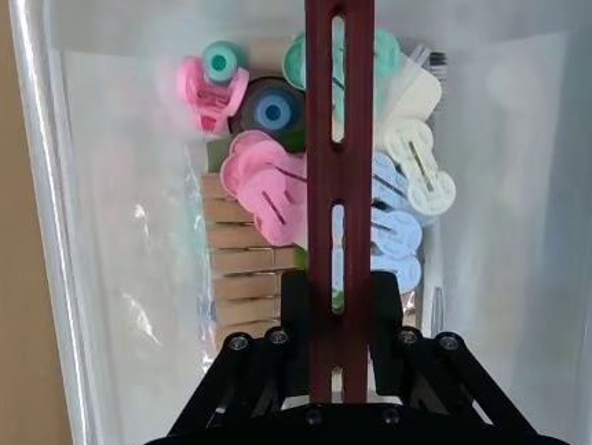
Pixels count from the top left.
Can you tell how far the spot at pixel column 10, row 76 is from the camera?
about 36.4cm
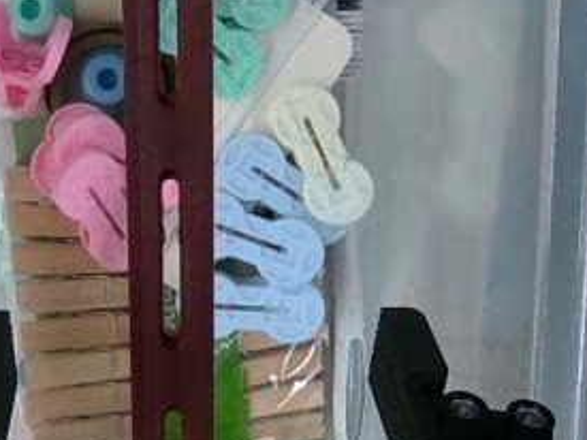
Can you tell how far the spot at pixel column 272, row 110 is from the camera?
about 33.9cm
